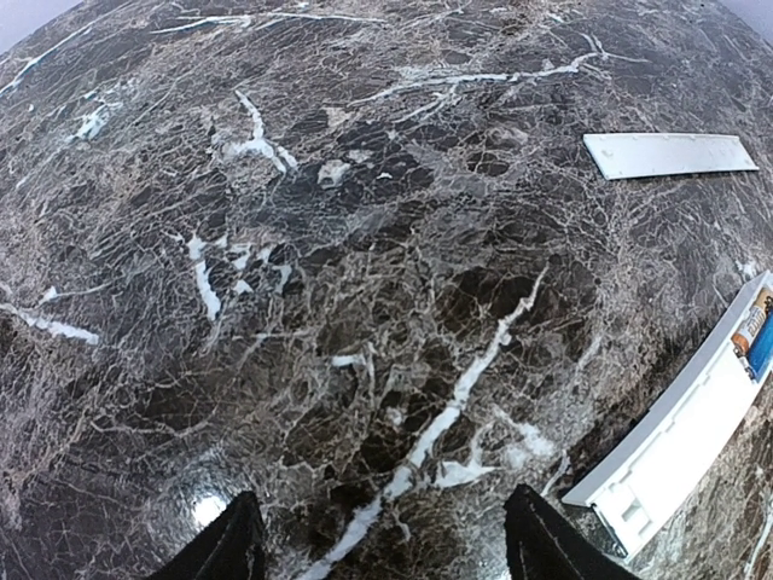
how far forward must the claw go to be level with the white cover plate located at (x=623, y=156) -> It's 13.4 centimeters.
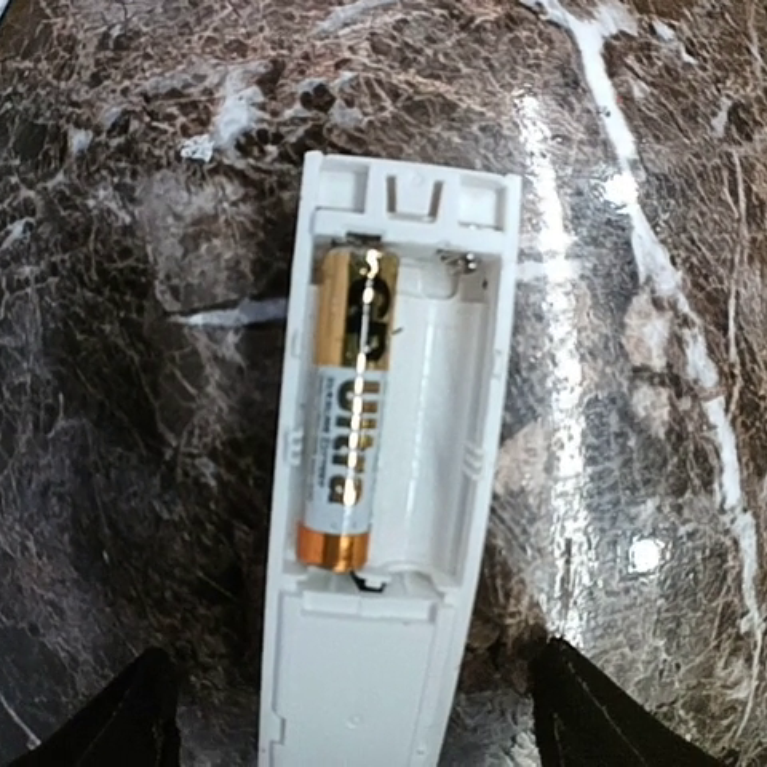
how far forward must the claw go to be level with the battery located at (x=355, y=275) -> It's 0.6 centimeters.
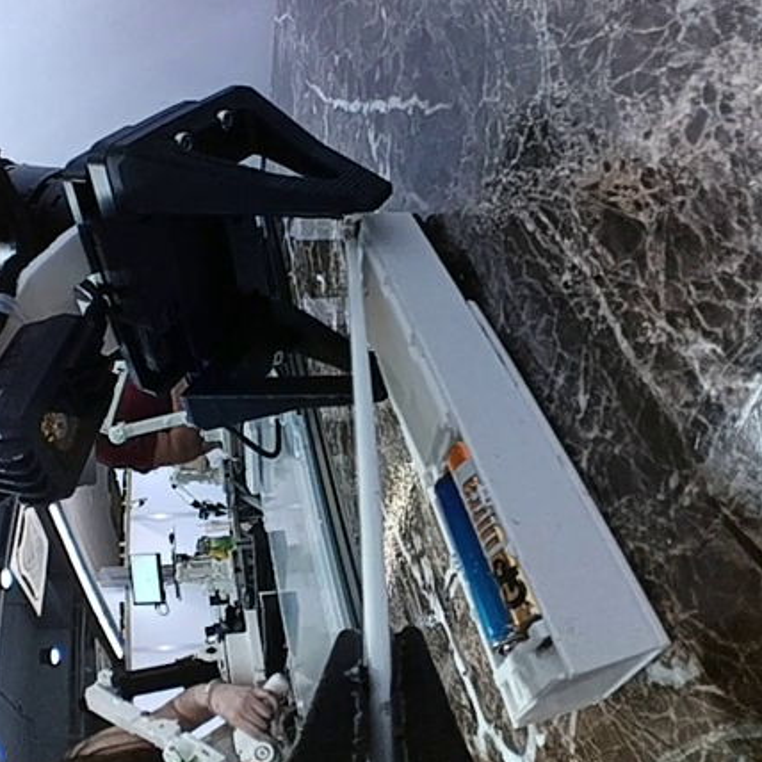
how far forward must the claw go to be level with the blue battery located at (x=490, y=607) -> It's 1.2 centimeters.
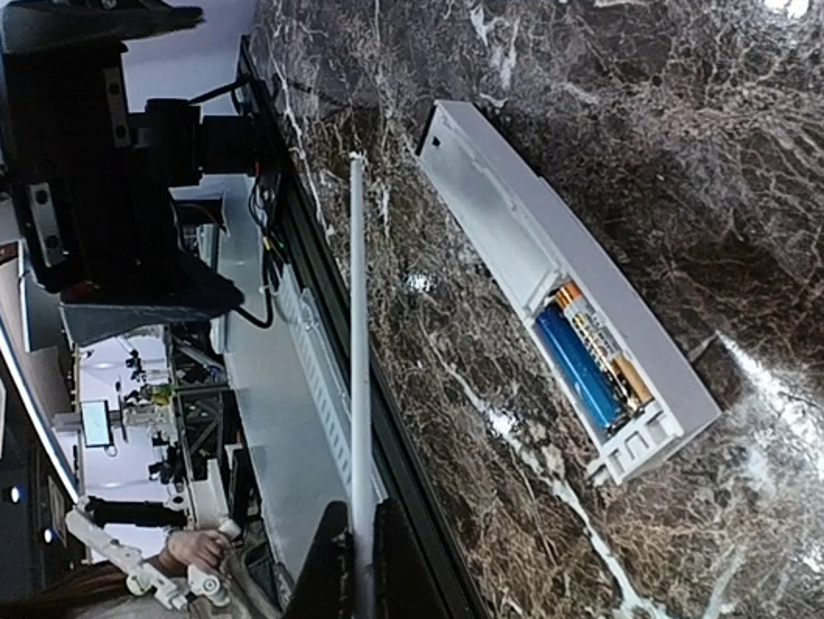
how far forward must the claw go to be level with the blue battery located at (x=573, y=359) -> It's 5.3 centimeters.
